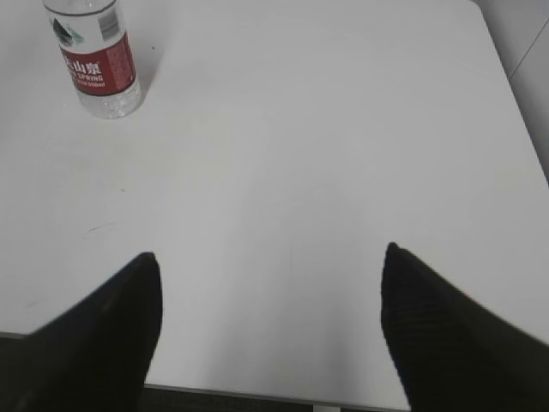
greater camera distance (the surface at (236, 251), the surface at (486, 30)) = surface at (486, 30)
the surface at (234, 57) distance to camera (metres) = 0.54
closer one (the surface at (437, 165), the surface at (292, 34)) = surface at (437, 165)
the surface at (243, 157) camera distance (metres) = 0.44
real distance the surface at (437, 165) to the surface at (236, 251) (metres) = 0.23
the surface at (85, 390) depth value (metres) = 0.07
